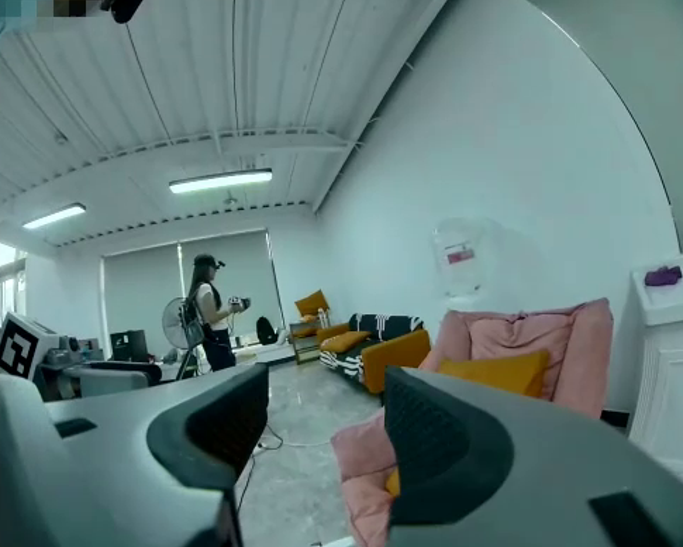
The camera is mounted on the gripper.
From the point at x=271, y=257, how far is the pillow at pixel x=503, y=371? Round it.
3.8 m
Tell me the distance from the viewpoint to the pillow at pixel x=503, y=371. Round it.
0.5 m
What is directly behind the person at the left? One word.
Fan
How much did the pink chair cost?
I can't tell the chair's price from the photo.
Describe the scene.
A white-walled room with a ribbed ceiling and strip lights is seen past two large gripper jaws. A pink chair with a yellow cushion sits at the right, with an orange sofa behind it. A person in a dark cap stands near the covered windows, next to a fan and a cluttered desk.
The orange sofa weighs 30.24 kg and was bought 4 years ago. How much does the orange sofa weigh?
The orange sofa weighs 30.24 kg.
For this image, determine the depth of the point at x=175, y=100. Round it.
1.2 m
